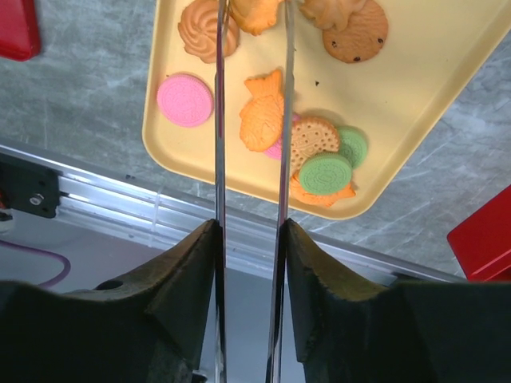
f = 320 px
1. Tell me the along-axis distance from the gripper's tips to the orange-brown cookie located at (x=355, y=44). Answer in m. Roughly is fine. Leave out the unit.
0.13
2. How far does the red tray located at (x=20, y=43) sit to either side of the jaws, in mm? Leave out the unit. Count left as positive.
+179
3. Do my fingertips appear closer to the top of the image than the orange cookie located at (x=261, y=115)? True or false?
False
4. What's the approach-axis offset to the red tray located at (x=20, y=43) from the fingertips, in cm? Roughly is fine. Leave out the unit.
15
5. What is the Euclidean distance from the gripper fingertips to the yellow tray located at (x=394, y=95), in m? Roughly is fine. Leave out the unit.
0.17
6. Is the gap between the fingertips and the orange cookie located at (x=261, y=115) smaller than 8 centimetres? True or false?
False
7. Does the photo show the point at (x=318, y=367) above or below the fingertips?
Below
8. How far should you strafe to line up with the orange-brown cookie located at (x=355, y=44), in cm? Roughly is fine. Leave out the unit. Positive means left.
-7
